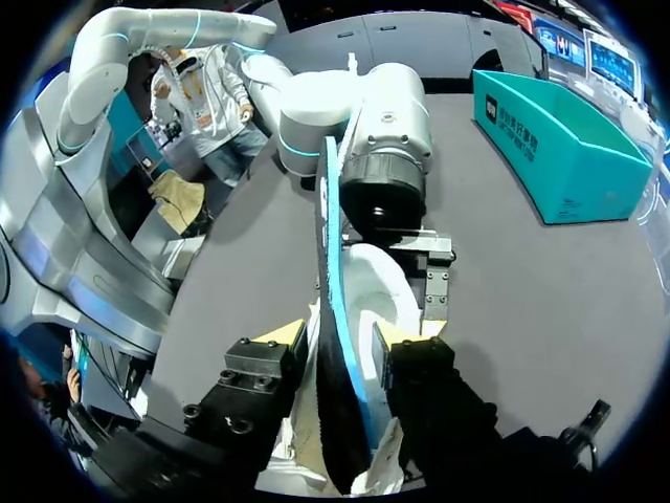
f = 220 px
Query: am i right that the spot at pixel <450, 150> is further from camera than the spot at pixel <444, 239>
Result: yes
Query: What is the distance between the camera and the spot at pixel <491, 328> in centimeters? A rough figure will do.
Result: 18 centimetres
Query: Given the spot at pixel <447, 359> and the spot at pixel <469, 252>, return the one closer to the camera.
Result: the spot at pixel <447, 359>
Query: How far is the spot at pixel <415, 140> from me, looking through this camera in centimeters? A rough figure will do.
Result: 20 centimetres
